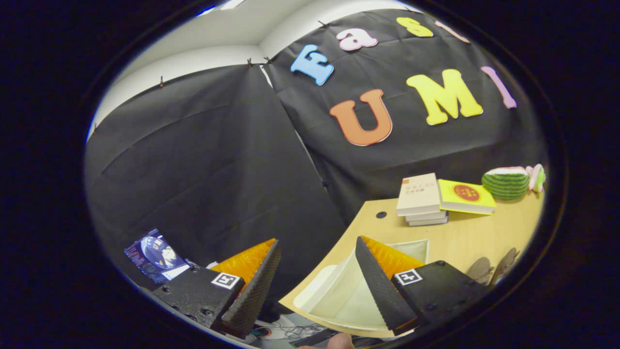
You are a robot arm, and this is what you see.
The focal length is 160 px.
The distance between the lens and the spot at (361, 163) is 92.3 centimetres.
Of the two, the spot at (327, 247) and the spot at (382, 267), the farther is the spot at (327, 247).
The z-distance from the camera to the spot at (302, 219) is 98.9 centimetres.
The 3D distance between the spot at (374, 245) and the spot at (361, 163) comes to 85.5 centimetres.
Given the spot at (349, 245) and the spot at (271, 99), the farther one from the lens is the spot at (271, 99).
